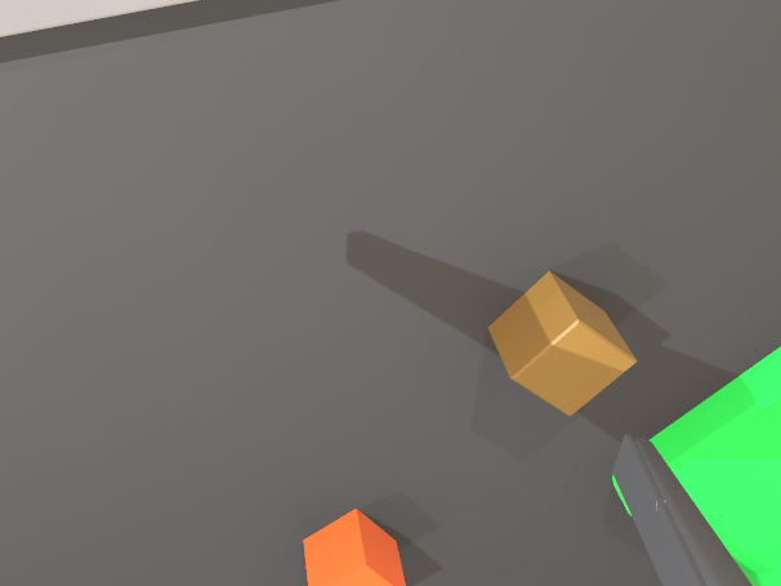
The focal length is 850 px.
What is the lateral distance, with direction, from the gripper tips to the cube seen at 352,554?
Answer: 29 millimetres to the right
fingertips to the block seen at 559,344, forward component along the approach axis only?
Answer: 107 millimetres
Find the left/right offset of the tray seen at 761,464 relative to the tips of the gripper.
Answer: 188 millimetres to the right
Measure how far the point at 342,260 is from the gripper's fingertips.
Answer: 141 millimetres
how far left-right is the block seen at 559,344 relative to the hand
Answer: 87 millimetres to the right
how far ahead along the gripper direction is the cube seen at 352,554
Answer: 112 millimetres
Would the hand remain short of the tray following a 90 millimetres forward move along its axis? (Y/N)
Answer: Y
